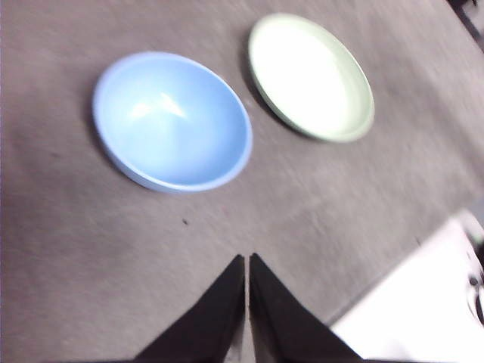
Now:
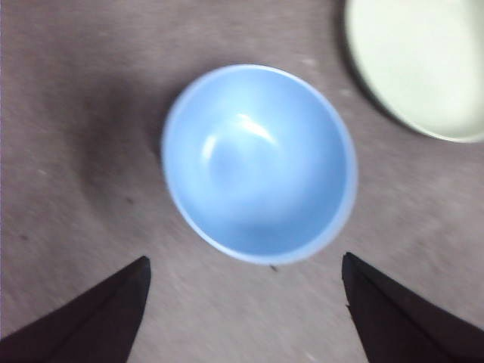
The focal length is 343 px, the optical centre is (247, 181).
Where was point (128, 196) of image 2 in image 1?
[55, 151]
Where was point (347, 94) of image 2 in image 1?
[249, 104]
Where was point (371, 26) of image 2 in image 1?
[264, 59]
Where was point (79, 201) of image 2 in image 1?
[7, 150]
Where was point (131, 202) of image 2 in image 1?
[57, 157]
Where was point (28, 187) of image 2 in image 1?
out of view
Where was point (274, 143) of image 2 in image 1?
[187, 124]
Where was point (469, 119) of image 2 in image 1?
[338, 129]
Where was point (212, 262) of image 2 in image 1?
[129, 213]
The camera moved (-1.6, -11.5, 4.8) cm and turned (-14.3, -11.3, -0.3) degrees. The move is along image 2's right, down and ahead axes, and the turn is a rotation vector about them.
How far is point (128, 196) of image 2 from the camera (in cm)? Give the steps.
Match in image 1: (55, 151)
Lens distortion: small
Corrected for the turn = (55, 151) rotated by (14.3, 11.3, 0.3) degrees = (129, 66)
Disparity in y = 66 - 196 = -130 px
Pixels from centre = 66 - 181 = -115 px
Depth = (focal length * move down - pixels from centre * move ahead) / disparity = (343 * (-11.5) - (-115) * 4.8) / (-130) = (-3944.5 - (-552)) / (-130) = -3392.5 / (-130) = 26.1 cm
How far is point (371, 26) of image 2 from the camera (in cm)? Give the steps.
Match in image 1: (264, 59)
Lens distortion: small
Corrected for the turn = (264, 59) rotated by (14.3, 11.3, 0.3) degrees = (342, -56)
Disparity in y = -56 - 26 = -82 px
Pixels from centre = -56 - 181 = -237 px
Depth = (focal length * move down - pixels from centre * move ahead) / disparity = (343 * (-11.5) - (-237) * 4.8) / (-82) = (-3944.5 - (-1137.6)) / (-82) = -2806.9 / (-82) = 34.2 cm
